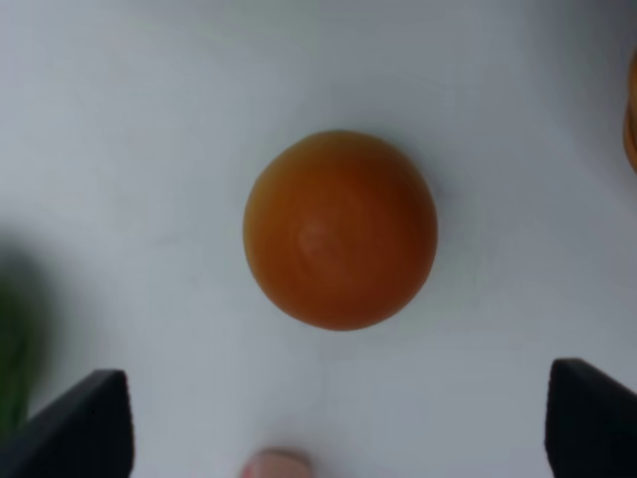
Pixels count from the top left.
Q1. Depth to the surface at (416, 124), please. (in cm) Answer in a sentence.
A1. The distance from the camera to the surface at (416, 124) is 22.1 cm.

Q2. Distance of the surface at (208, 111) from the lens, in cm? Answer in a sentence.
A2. The distance between the lens and the surface at (208, 111) is 21.6 cm.

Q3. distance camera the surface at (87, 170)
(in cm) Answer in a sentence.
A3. The surface at (87, 170) has a depth from the camera of 21.8 cm.

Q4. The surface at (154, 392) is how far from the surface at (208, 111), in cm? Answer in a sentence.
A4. Measured point to point, the surface at (208, 111) and the surface at (154, 392) are 11.1 cm apart.

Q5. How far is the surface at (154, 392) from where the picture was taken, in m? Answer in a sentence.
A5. In this image, the depth of the surface at (154, 392) is roughly 0.237 m.

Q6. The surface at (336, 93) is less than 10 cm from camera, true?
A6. no

